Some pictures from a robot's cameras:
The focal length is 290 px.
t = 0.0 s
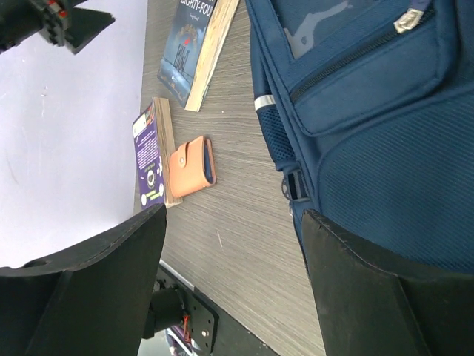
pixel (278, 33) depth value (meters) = 0.24
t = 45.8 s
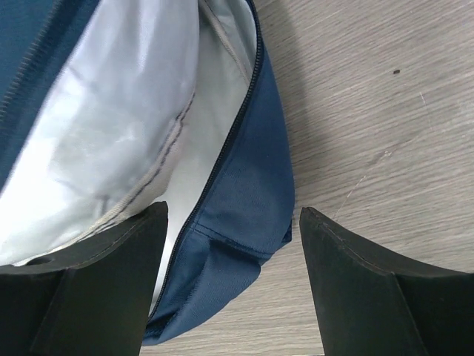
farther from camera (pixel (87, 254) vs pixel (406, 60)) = pixel (406, 60)
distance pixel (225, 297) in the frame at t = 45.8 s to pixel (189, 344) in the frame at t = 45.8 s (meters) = 0.14
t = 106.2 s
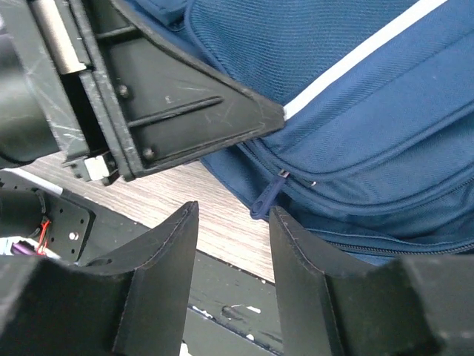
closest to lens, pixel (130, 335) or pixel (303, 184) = pixel (130, 335)
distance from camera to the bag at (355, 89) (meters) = 0.15
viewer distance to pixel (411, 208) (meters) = 0.18
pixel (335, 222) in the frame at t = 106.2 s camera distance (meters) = 0.19
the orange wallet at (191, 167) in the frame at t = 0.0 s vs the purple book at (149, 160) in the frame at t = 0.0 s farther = purple book
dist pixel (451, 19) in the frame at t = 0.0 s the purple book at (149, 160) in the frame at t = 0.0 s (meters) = 0.49
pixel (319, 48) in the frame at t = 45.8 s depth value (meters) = 0.21
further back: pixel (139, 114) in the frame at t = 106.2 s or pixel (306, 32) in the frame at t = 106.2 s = pixel (306, 32) in the frame at t = 106.2 s
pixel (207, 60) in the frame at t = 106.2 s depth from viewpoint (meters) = 0.17
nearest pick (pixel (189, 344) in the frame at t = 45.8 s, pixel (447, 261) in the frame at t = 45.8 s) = pixel (447, 261) in the frame at t = 45.8 s
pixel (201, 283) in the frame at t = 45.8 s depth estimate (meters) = 0.19
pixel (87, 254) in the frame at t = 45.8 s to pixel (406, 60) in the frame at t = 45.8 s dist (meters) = 0.21
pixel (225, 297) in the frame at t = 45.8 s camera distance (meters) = 0.21
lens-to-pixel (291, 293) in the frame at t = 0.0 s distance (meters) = 0.33
